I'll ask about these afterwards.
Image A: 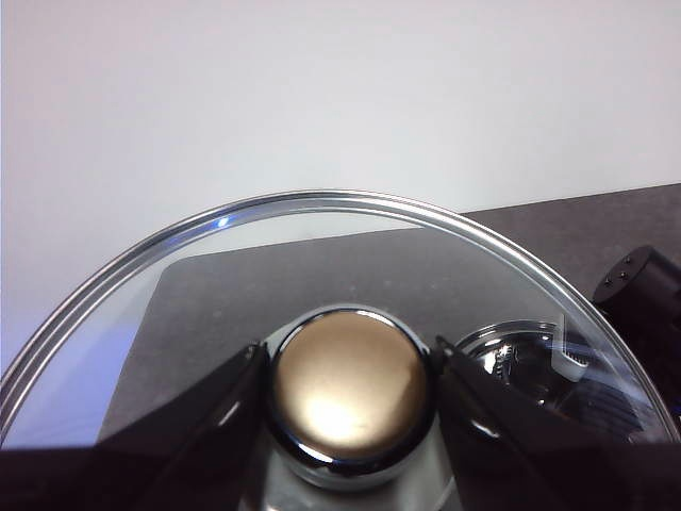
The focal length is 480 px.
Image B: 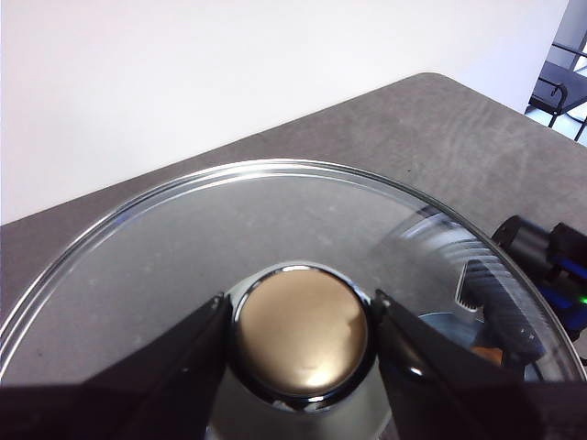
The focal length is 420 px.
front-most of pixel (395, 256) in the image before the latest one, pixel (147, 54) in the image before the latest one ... pixel (147, 54) in the image before the latest one
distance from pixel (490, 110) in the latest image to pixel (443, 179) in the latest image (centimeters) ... 30.7
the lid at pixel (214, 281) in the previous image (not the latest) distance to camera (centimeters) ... 89.5
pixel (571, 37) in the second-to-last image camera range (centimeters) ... 84.5
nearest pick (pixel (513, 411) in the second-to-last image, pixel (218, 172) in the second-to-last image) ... pixel (513, 411) in the second-to-last image
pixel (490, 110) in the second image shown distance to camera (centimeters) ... 98.7
